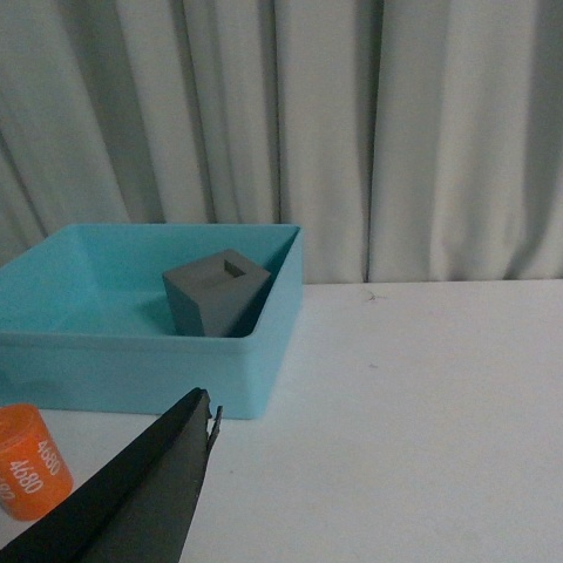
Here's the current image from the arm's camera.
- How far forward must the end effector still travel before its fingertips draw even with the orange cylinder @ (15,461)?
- Close to 14.8 centimeters.
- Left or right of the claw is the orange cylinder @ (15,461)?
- I'm going with left.
